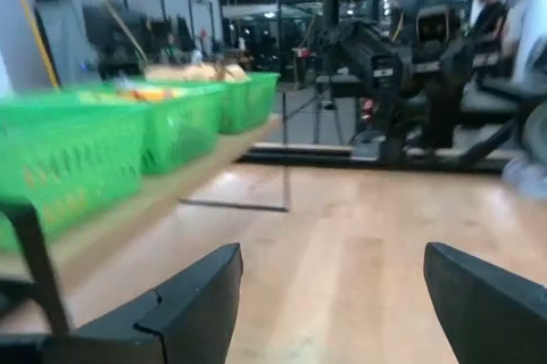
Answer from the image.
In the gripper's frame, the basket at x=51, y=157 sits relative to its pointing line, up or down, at 1.2 cm up.
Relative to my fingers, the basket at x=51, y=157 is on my left.
